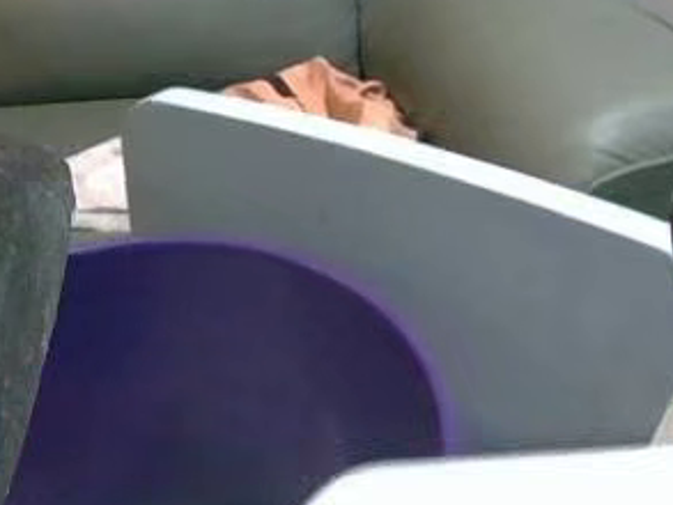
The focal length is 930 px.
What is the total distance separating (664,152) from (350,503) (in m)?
0.653

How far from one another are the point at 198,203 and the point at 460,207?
0.180 metres

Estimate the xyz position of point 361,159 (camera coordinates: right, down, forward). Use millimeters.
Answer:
(14, -54, 531)

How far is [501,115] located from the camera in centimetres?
83.6

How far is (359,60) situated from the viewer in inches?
43.98

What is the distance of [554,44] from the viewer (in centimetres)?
85.8

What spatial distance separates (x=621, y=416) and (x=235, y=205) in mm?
254

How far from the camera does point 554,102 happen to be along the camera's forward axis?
2.671 ft

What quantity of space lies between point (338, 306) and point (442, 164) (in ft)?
0.319

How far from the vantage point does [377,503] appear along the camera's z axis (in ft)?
0.627

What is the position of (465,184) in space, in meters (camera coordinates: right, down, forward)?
(0.069, -0.037, 0.506)

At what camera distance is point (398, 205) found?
52.9 centimetres

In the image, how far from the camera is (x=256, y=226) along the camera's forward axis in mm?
584

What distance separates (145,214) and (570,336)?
0.943 feet

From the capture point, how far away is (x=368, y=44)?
1.090 meters

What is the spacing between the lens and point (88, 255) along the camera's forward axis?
0.518 m

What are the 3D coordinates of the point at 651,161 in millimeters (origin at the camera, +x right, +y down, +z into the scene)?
(257, -75, 769)
